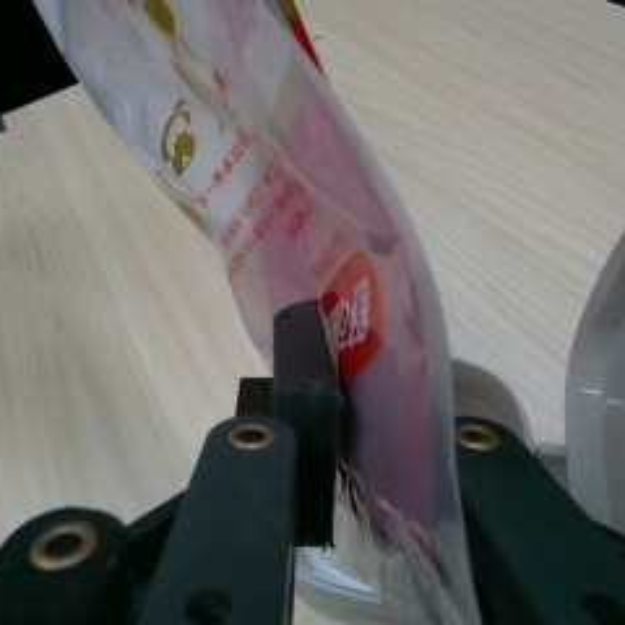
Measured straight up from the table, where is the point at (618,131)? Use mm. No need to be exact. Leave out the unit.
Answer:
0
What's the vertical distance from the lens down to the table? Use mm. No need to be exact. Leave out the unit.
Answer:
256
